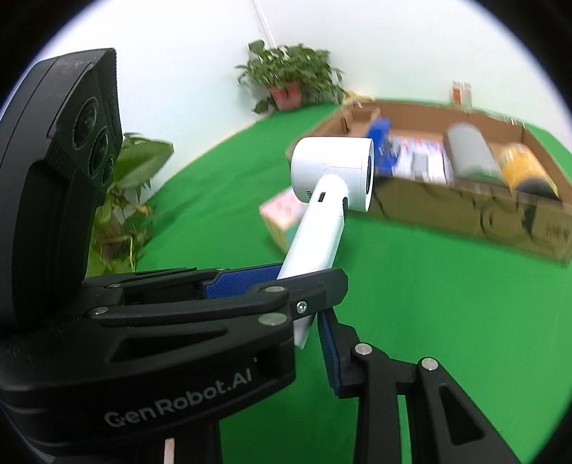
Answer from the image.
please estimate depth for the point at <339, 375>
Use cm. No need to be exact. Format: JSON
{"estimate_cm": 6}

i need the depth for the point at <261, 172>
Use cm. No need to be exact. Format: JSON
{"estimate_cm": 48}

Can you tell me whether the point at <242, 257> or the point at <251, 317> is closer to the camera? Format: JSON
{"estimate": "point at <251, 317>"}

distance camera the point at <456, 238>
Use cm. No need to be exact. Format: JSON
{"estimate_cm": 21}

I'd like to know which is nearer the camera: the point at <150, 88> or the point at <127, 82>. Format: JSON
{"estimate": "point at <127, 82>"}

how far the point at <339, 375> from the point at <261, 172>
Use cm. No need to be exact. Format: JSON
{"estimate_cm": 46}

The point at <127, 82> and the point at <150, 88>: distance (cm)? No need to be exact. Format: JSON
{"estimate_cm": 10}

